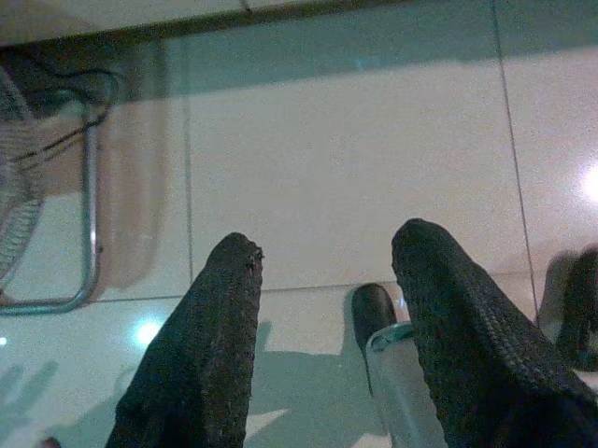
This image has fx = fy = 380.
(1) What's the depth to the surface at (128, 396)?
Solution: 5.9 cm.
(2) Along the viewing direction, how far away is the surface at (117, 362)?
Solution: 65.6 cm.
(3) How far is the surface at (168, 79) from me, looking through this camera?
Solution: 72.3 cm.
(4) From the camera, how far is the surface at (533, 166)?
Solution: 63.3 cm.
(5) Estimate the distance between the camera and the surface at (221, 409).
Solution: 6.6 cm.
(6) How far off is the surface at (214, 119) from the surface at (533, 166)?
Solution: 56.5 cm.
(7) The surface at (214, 119) nearer to the lens than the surface at (213, 374)?
Solution: No.
(8) how far between the surface at (117, 362) and the surface at (213, 374)
Solution: 70.0 cm.
